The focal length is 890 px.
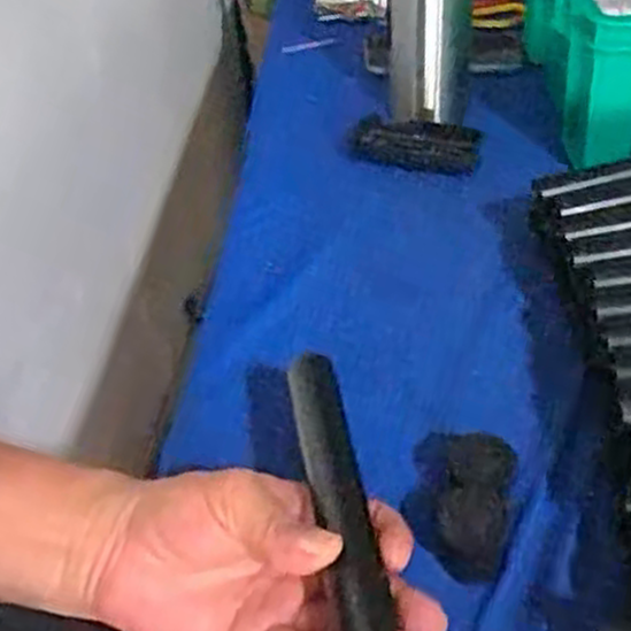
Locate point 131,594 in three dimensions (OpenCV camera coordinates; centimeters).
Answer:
(-7.7, 11.8, 42.7)

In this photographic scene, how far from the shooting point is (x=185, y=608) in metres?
0.422

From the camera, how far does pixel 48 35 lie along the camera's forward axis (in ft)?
4.013

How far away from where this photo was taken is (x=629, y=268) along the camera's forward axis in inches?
20.72

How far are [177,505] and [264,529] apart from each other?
0.052m

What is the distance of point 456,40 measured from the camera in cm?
77.7

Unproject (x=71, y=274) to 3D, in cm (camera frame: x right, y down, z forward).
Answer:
(-31.9, -6.2, 125.2)

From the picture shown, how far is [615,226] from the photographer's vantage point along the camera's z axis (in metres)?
0.558

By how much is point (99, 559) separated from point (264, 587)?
0.242 feet

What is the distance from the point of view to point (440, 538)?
1.540 feet

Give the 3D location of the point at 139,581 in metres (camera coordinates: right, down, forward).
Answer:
(-0.073, 0.112, 0.426)

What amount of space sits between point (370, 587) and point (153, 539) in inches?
3.91

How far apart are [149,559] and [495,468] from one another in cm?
17.2

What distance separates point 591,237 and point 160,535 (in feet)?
1.012

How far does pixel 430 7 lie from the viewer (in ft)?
2.399

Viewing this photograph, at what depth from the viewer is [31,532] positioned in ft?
1.434

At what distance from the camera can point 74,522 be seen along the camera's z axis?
436mm

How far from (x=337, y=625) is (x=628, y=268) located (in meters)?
0.268
